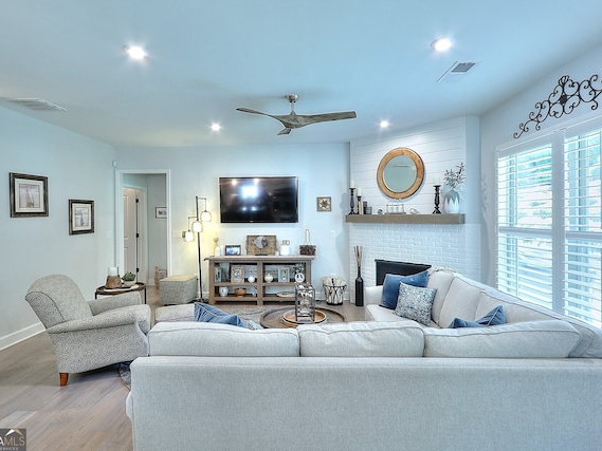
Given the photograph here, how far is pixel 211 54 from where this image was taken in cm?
237

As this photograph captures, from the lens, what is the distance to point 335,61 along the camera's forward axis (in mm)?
2517

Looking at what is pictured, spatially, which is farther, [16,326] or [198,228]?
[198,228]

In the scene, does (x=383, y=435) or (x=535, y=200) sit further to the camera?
(x=535, y=200)

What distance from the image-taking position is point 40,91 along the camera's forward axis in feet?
9.83

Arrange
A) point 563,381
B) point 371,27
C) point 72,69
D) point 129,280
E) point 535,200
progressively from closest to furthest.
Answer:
point 563,381
point 371,27
point 72,69
point 535,200
point 129,280

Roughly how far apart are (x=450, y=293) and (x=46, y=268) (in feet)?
15.5

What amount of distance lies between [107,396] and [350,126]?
3984 mm

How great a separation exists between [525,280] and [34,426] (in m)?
4.31

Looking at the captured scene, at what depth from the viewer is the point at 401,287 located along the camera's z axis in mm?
3124

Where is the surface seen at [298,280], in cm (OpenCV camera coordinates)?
(-3, 72, 414)

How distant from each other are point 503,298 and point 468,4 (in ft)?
6.27

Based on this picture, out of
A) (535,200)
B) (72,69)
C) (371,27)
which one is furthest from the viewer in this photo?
(535,200)

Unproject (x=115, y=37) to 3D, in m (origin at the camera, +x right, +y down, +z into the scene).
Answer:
(-1.26, -1.28, 2.12)

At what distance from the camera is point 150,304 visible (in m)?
5.23

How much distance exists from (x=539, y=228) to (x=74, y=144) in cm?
584

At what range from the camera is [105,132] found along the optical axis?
4.50m

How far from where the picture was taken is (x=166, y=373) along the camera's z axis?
4.66ft

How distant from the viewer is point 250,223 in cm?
538

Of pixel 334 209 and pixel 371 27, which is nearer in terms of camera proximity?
pixel 371 27

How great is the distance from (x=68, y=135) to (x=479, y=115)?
5513 millimetres

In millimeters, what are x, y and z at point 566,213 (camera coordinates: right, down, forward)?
(2256, -99, 2710)

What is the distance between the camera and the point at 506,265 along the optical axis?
11.8ft
